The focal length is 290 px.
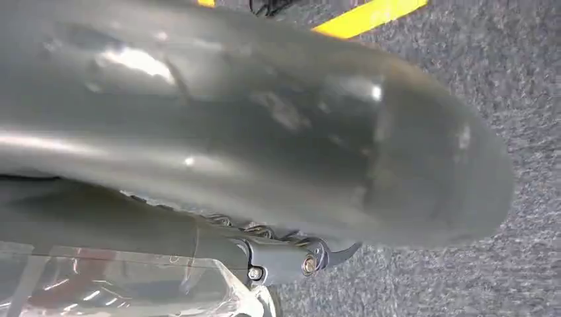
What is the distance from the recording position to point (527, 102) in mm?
546

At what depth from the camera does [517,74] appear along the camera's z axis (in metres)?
0.550

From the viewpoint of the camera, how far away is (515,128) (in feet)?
1.832

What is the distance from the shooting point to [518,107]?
0.553 meters

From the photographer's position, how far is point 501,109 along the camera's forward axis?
565mm

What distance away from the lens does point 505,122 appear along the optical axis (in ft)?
1.850

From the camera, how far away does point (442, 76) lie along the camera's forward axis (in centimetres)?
60.3
